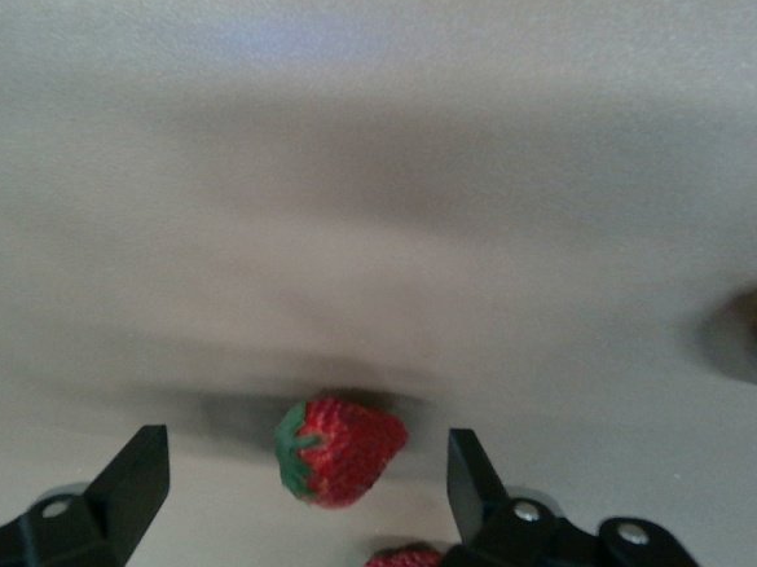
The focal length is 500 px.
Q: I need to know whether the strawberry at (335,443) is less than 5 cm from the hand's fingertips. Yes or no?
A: Yes
